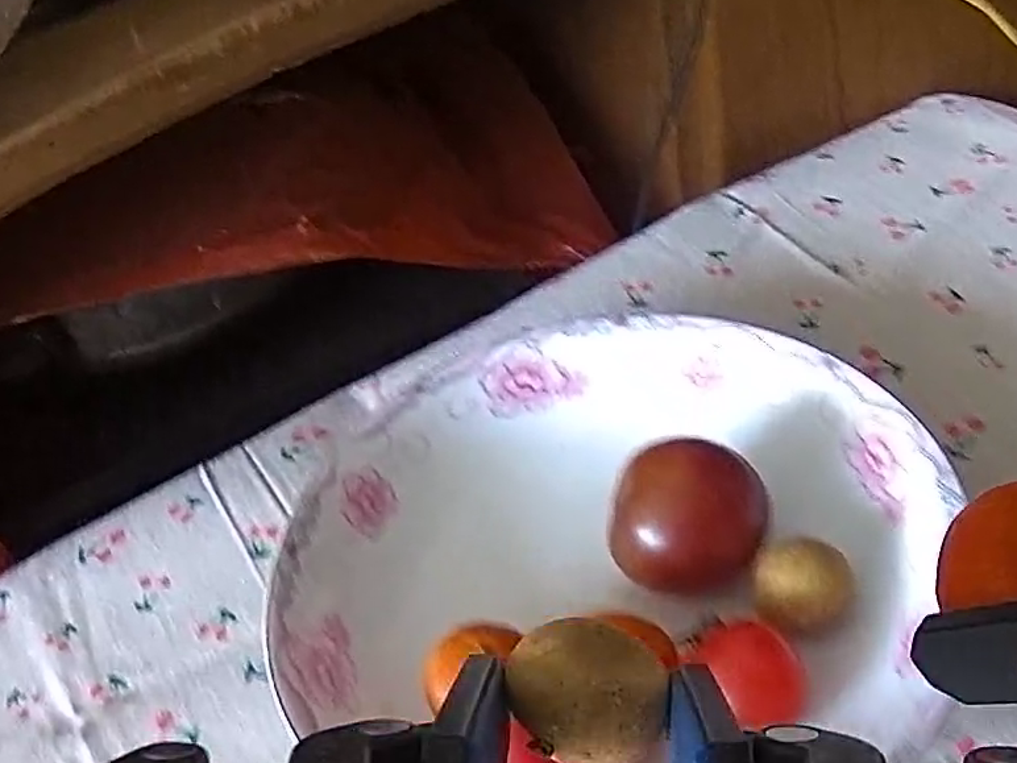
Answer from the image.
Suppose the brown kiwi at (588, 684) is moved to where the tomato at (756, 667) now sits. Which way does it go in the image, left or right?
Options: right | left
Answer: right
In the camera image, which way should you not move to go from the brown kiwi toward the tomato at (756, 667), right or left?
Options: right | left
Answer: left
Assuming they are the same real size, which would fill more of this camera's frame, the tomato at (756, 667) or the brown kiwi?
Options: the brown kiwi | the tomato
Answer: the brown kiwi
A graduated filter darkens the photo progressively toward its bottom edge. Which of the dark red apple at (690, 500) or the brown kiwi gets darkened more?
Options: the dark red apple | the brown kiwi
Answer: the brown kiwi
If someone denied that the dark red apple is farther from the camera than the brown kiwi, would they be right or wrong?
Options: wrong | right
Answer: wrong
